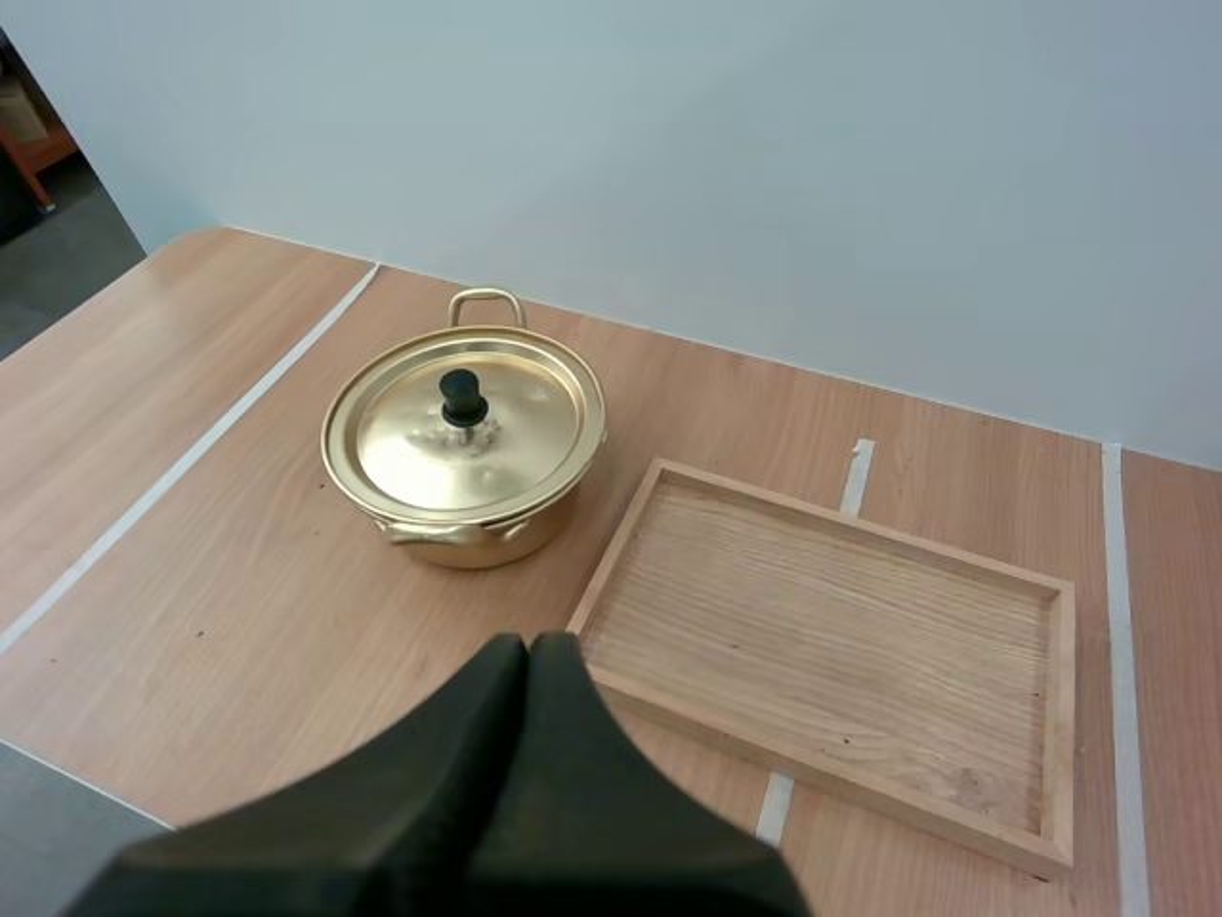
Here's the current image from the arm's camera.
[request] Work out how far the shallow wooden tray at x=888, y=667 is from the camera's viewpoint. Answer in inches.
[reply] 16.2
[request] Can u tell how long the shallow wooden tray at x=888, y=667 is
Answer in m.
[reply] 0.261
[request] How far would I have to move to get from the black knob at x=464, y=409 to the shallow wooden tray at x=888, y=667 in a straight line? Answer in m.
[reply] 0.283
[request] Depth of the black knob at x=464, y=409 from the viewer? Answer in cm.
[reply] 43.9
